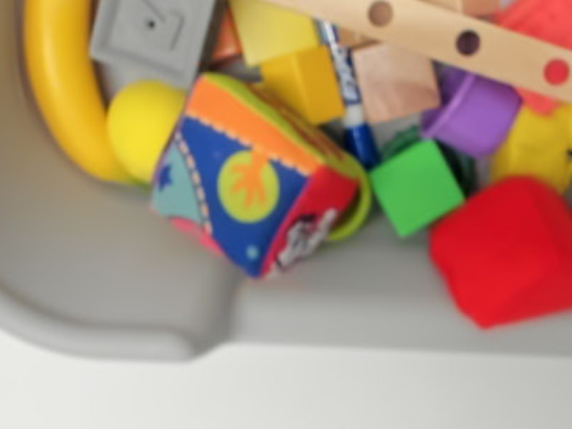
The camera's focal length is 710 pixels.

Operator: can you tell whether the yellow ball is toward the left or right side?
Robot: left
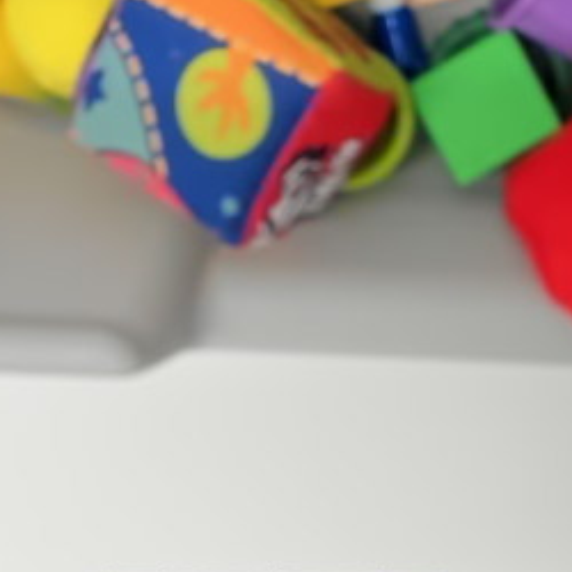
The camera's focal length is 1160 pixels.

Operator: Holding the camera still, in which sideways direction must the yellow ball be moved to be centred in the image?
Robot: right
